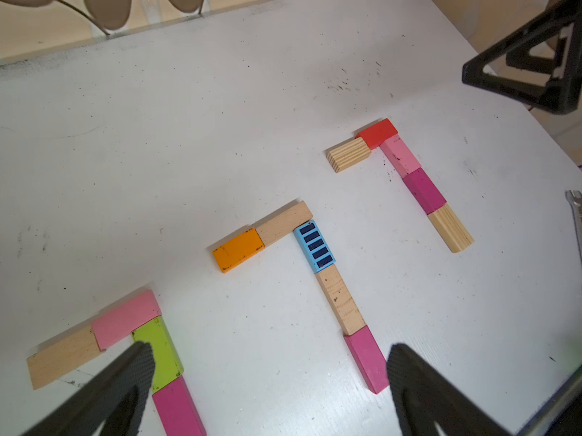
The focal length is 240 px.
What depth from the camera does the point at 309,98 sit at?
1.302 feet

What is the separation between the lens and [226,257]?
0.918 feet

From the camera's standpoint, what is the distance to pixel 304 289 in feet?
0.98

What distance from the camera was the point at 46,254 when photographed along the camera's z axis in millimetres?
254

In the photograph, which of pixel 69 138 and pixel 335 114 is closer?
pixel 69 138

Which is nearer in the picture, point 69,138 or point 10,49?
point 69,138

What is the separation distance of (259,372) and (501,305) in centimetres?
32.8

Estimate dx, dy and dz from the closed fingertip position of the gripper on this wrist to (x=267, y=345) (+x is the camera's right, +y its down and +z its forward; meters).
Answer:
(-0.020, 0.085, 0.178)

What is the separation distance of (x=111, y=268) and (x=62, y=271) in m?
0.05

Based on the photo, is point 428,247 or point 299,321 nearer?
point 299,321

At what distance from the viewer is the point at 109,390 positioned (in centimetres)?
6.7

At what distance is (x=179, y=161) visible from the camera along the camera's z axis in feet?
1.05

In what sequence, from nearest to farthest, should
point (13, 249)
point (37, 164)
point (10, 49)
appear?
1. point (13, 249)
2. point (37, 164)
3. point (10, 49)

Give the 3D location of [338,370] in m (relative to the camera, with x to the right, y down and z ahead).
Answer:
(0.052, 0.161, 0.280)

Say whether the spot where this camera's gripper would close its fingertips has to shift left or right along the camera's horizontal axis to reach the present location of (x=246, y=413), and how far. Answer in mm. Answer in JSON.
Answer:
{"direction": "left", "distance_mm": 40}

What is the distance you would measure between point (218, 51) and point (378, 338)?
0.46m

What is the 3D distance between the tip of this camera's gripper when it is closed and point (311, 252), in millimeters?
210

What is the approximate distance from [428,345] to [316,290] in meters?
0.15

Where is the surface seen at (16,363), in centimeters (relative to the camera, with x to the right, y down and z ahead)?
(-27.4, 13.6, 22.1)

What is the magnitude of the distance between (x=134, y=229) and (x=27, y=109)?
0.23 meters

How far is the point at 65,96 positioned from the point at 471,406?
0.49 metres

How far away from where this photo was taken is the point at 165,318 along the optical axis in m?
0.26

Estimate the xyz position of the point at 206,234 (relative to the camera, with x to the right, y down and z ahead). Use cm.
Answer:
(-10.6, 2.0, 29.7)

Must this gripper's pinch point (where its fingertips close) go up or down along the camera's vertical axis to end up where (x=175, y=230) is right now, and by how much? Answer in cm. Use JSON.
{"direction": "up", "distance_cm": 3.5}

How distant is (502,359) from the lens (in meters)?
0.32

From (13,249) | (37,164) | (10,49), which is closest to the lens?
(13,249)

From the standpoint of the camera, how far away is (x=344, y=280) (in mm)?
314
